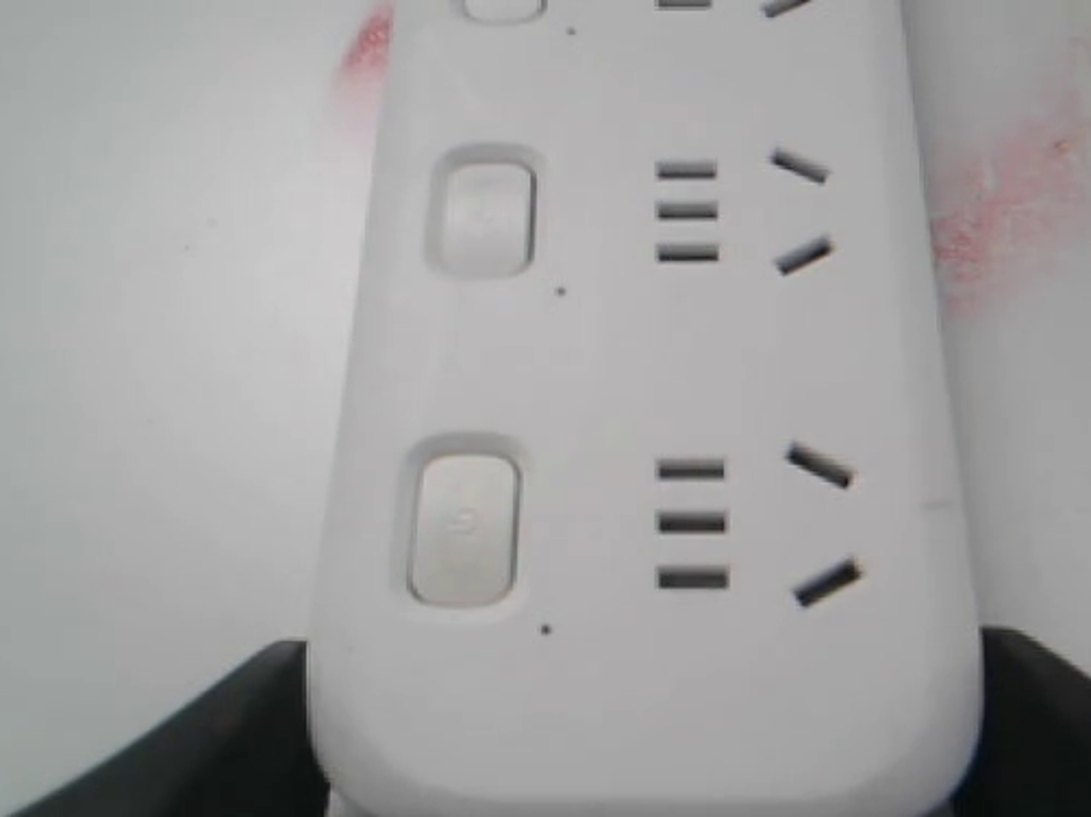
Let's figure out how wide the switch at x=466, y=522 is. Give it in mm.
10 mm
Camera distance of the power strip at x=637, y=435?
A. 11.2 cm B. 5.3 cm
A
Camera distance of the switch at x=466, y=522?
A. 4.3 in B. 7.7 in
A
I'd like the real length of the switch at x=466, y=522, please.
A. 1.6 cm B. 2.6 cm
A
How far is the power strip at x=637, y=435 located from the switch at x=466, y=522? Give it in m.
0.020 m
